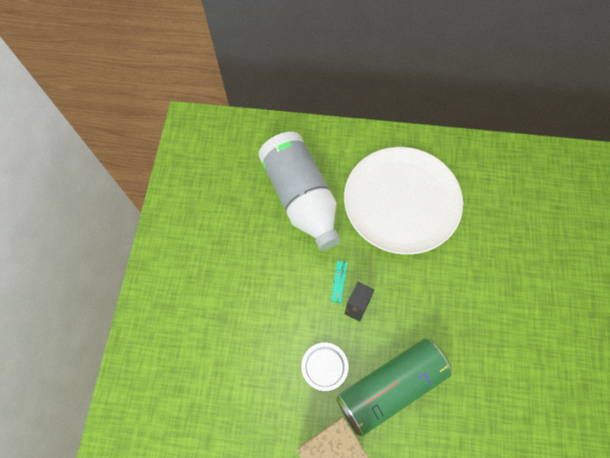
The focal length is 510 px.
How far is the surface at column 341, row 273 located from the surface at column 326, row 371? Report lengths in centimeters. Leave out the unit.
12.7
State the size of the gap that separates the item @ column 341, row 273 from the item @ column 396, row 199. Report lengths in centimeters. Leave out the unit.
3.9
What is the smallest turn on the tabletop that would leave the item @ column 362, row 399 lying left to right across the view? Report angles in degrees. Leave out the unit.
31
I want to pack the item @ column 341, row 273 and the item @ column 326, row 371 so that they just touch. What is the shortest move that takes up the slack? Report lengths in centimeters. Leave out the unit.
5.6
